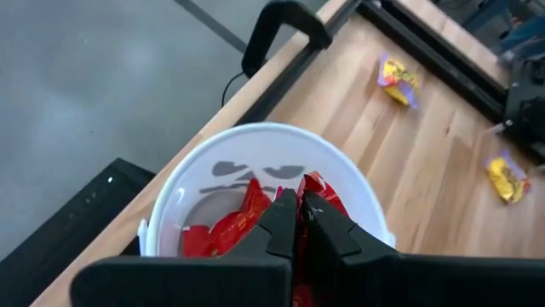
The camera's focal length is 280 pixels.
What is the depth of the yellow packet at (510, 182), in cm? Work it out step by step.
Real span: about 7.0 cm
Endpoints: (493, 158), (521, 198)
Apparent span = sqrt((521 - 493)^2 + (198 - 158)^2) = 49 px
Distance from the camera = focal length * real span / apparent span = 280 * 7.0 / 49 = 40.0 cm
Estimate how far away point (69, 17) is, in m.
1.198
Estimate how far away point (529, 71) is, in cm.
49.5
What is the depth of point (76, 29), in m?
1.188
